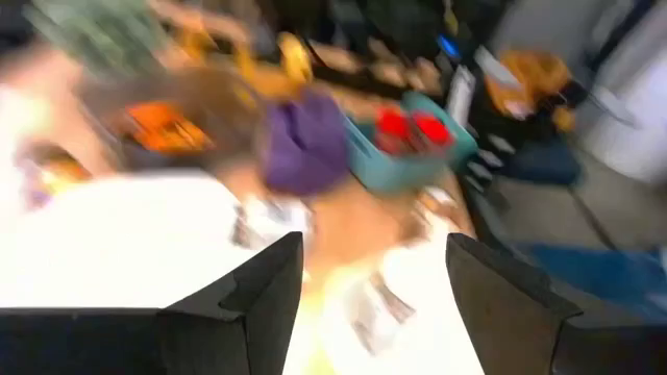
<question>Nearer to camera: the point at (619, 74), or the point at (109, 280)?
[1] the point at (619, 74) [2] the point at (109, 280)</question>
<answer>2</answer>
<question>In this image, is the point at (415, 150) over 10in away from the camera?
[1] Yes [2] No</question>
<answer>1</answer>
<question>From where this photo was taken, how far away is the point at (164, 83)?
[1] 12.7in [2] 18.4in</question>
<answer>2</answer>
<question>Is it more than 7in from the camera to the point at (156, 274)?
[1] Yes [2] No</question>
<answer>1</answer>
<question>The point at (619, 74) from the point at (164, 83), distance?
[1] 169.3in [2] 105.5in</question>
<answer>2</answer>
<question>In terms of distance to the camera, which is greater: the point at (128, 344) or the point at (454, 279)?
[1] the point at (128, 344) [2] the point at (454, 279)</question>
<answer>2</answer>
